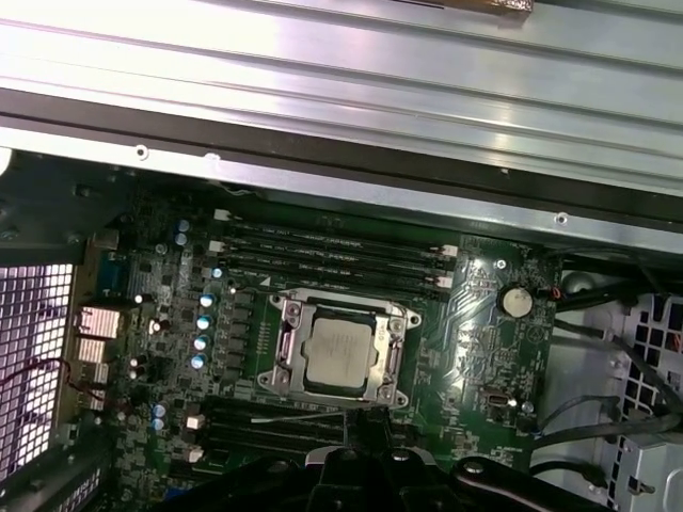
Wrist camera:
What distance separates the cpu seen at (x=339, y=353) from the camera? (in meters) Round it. The camera is 0.28 meters from the cpu seen at (x=339, y=353).
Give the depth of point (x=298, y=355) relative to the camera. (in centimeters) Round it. 28 centimeters from the camera.
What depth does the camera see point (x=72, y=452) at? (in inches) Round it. Looks like 10 inches.
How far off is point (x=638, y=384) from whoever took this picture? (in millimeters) About 288 millimeters.
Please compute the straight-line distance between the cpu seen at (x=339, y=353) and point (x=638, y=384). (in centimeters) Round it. I'd say 21 centimeters.
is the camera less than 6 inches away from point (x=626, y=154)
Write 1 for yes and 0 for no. 0
